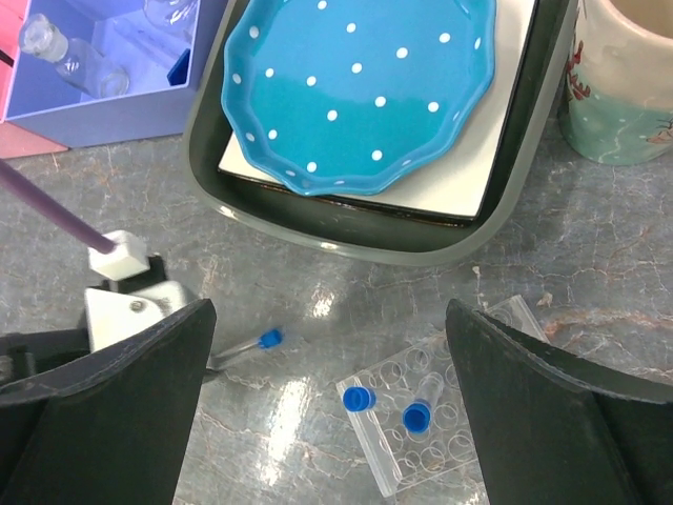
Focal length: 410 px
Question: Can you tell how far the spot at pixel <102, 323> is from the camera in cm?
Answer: 18.3 centimeters

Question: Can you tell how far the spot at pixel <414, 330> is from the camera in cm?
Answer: 29.8 centimeters

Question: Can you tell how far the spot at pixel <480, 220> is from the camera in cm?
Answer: 26.7 centimeters

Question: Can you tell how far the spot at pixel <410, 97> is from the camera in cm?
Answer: 27.8 centimeters

